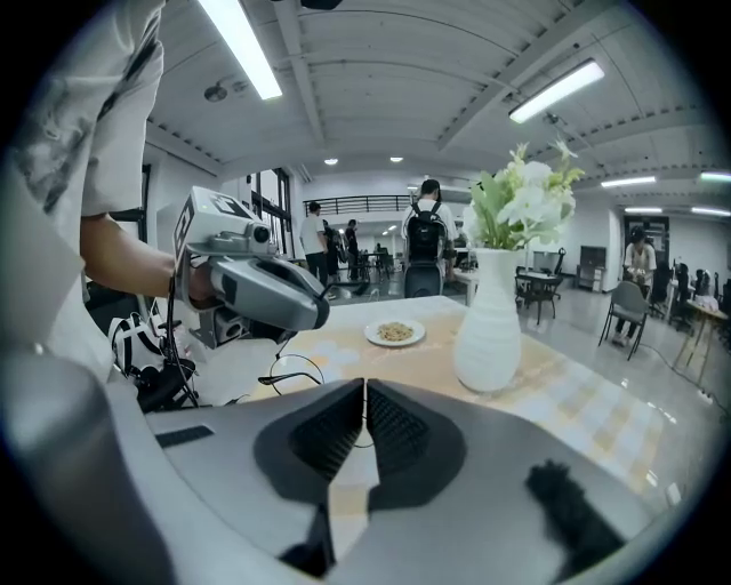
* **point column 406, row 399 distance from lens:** 0.079 m.
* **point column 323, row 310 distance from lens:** 0.119 m.
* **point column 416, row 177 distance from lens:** 4.343 m.
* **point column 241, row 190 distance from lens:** 2.756 m.
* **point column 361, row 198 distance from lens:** 4.738 m.
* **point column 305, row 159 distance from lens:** 2.228 m.
